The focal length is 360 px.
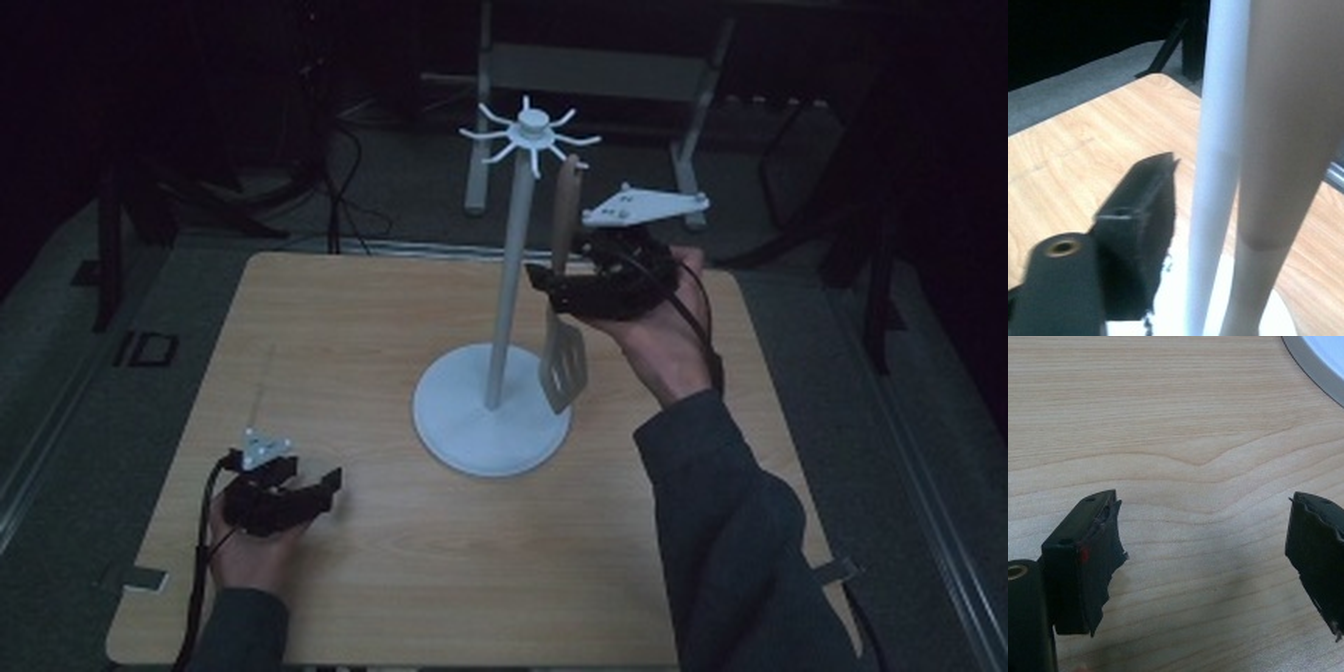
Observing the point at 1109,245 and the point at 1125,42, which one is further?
the point at 1125,42

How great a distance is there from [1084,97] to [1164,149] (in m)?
1.08

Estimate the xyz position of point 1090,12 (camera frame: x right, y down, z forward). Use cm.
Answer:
(-31.7, -59.3, 143.5)

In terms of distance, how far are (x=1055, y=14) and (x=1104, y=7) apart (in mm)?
189

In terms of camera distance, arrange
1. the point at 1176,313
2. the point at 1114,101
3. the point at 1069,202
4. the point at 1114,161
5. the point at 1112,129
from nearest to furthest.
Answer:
the point at 1176,313 < the point at 1069,202 < the point at 1114,161 < the point at 1112,129 < the point at 1114,101

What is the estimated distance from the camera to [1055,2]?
1339 mm

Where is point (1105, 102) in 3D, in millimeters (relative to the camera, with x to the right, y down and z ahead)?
(-110, -106, 609)

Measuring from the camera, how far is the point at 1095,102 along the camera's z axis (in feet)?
2.01

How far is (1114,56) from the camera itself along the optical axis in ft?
5.63

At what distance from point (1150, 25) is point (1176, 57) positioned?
21.6 cm

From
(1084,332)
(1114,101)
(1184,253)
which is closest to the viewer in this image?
(1084,332)

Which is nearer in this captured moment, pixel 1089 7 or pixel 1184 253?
pixel 1184 253

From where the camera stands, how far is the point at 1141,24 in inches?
62.61

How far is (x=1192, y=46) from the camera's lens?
154.8cm

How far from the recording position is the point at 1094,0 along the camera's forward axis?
141.3cm

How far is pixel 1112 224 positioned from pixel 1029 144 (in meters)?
0.51

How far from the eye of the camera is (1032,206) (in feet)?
1.55

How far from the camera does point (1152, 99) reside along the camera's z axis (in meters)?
0.62

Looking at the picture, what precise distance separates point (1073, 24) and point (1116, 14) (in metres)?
0.18

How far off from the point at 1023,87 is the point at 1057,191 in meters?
1.20

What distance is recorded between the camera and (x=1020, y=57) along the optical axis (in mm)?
1388

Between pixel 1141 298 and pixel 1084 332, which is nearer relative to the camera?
pixel 1084 332

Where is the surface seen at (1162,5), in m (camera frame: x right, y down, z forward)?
(-0.054, -0.709, 1.602)
